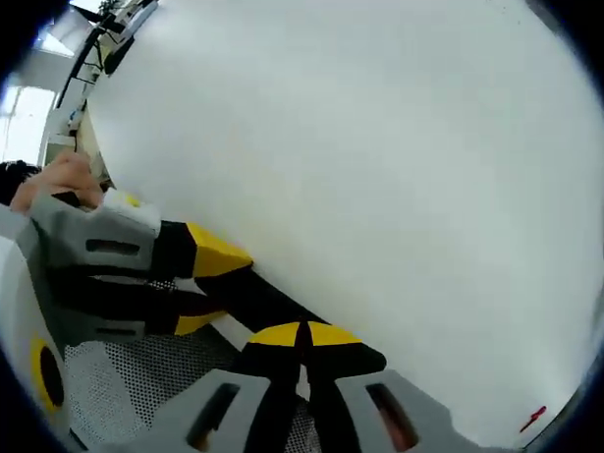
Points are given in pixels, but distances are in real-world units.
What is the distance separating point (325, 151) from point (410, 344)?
15.4 cm

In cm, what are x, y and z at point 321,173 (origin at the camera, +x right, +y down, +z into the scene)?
(1.3, -3.4, 13.0)

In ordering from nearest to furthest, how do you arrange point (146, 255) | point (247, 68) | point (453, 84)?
point (146, 255) < point (453, 84) < point (247, 68)

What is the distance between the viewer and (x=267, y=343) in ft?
0.269

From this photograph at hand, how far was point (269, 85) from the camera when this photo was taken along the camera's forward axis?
131mm

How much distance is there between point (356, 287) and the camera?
0.131 meters

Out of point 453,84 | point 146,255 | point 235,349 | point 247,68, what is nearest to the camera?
point 146,255

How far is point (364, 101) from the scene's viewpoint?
4.64 inches

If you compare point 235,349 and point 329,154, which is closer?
point 329,154

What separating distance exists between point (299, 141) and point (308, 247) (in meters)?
0.071

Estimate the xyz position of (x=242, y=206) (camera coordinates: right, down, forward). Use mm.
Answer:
(-43, -14, 144)

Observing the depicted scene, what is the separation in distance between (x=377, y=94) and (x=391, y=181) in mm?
63

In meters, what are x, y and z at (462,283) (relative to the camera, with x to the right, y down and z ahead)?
(0.115, 0.041, 0.112)

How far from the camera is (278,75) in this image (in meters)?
0.129

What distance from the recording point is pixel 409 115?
0.367 ft

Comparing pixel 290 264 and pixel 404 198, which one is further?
pixel 290 264

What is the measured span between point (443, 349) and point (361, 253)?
0.372 feet

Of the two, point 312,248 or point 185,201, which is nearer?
point 312,248

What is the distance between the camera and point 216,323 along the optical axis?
0.524ft

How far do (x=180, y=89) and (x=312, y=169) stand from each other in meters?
0.170

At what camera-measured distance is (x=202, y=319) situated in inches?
4.40

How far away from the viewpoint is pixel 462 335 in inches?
4.43

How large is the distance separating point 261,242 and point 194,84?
0.169m
